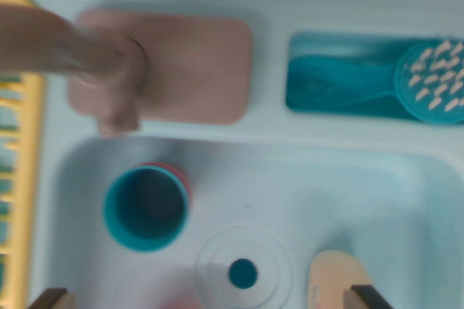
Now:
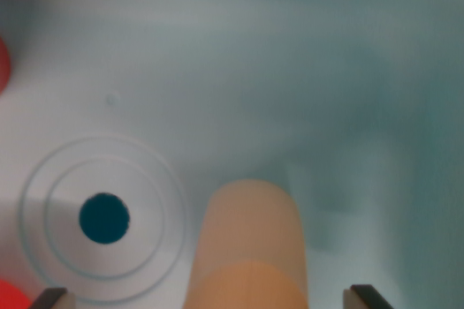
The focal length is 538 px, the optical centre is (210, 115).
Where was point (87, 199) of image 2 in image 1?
[233, 262]
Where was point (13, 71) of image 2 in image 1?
[189, 190]
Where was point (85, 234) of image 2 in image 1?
[232, 283]
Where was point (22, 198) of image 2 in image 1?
[196, 263]
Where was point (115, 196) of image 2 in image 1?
[249, 260]
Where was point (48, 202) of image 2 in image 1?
[210, 265]
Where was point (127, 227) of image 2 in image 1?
[257, 277]
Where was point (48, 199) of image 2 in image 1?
[210, 263]
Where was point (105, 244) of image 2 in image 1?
[245, 288]
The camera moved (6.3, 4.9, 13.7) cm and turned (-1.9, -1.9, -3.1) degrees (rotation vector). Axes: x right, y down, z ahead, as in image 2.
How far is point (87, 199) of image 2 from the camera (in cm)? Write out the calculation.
Same point in image 1: (233, 262)
Lens distortion: small
Without the rotation = (233, 262) rotated by (1.9, 1.9, 3.1) degrees = (243, 245)
Shift in x = 243 - 87 = 156 px
Pixels from centre = 243 - 210 = 33 px
Depth = (focal length * move right - pixels from centre * move ahead) / shift = (538 * 6.3 - 33 * 13.7) / 156 = (3389.4 - 452.1) / 156 = 2937.3 / 156 = 18.8 cm
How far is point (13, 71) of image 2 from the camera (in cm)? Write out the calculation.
Same point in image 1: (189, 190)
Lens distortion: small
Without the rotation = (189, 190) rotated by (1.9, 1.9, 3.1) degrees = (203, 171)
Shift in x = 203 - 13 = 190 px
Pixels from centre = 203 - 210 = -7 px
Depth = (focal length * move right - pixels from centre * move ahead) / shift = (538 * 6.3 - (-7) * 13.7) / 190 = (3389.4 - (-95.9)) / 190 = 3485.3 / 190 = 18.3 cm
